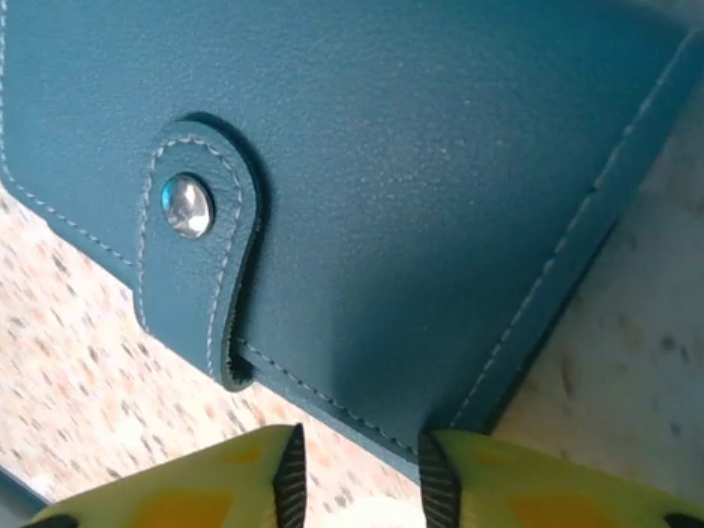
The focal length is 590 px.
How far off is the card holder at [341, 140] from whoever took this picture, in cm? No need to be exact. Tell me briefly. Relative to the camera, the card holder at [341, 140] sits at a depth of 8 centimetres.
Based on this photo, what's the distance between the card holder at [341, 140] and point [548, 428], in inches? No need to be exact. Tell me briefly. The Euclidean distance from the card holder at [341, 140] to point [548, 428] measures 2 inches.
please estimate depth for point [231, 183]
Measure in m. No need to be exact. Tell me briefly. The camera sees point [231, 183] at a depth of 0.08 metres.
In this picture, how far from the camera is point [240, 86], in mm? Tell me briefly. The z-distance from the camera to point [240, 86] is 80 millimetres.
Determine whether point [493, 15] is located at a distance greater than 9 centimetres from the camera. No.
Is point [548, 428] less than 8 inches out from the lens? Yes.
